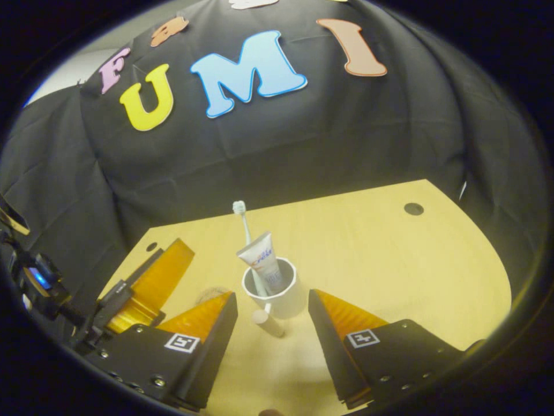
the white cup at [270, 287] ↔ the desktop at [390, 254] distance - 22.5 centimeters
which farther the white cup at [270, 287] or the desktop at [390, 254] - the desktop
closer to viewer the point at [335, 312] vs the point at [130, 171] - the point at [335, 312]
